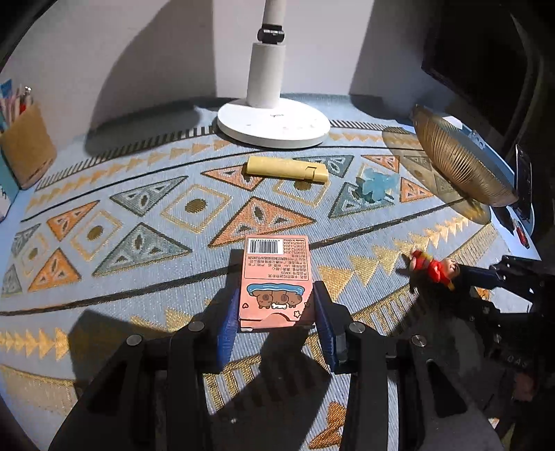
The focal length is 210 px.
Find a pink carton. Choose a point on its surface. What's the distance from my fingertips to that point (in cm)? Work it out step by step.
Where the fingertips would meet: pixel (274, 286), depth ≈ 13.1 cm
Pink carton: pixel (276, 281), depth ≈ 11.4 cm
Forward = object depth - fingertip depth = 11.4 - 13.1 = -1.7 cm
Right of the fingertips ≈ 0.1 cm
Down from the fingertips ≈ -0.8 cm
Straight-line distance = √(forward² + right² + down²) = √((-1.7)² + 0.1² + (-0.8)²) = 1.9 cm
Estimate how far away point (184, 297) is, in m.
0.121
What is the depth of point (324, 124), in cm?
26.0
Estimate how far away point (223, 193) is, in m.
0.181
